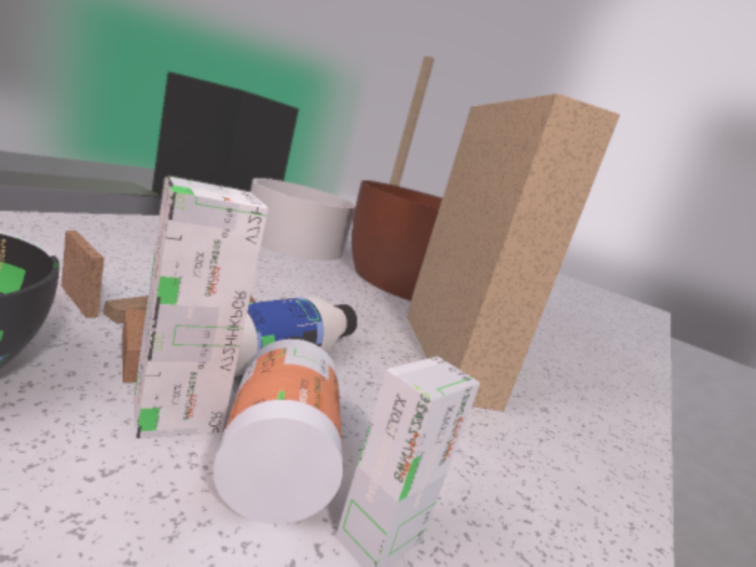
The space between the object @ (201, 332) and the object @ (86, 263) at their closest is 4.6 in.
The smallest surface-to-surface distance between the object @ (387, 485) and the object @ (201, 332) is 3.7 in.
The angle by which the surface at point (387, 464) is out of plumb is 0°.
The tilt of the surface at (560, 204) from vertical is 0°.
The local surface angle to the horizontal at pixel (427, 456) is 90°.
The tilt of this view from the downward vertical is 74°.
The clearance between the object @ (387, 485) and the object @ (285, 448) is 0.2 in.
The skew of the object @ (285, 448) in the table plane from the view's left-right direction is 84°.
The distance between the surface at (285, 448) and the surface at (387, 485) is 1.9 in.
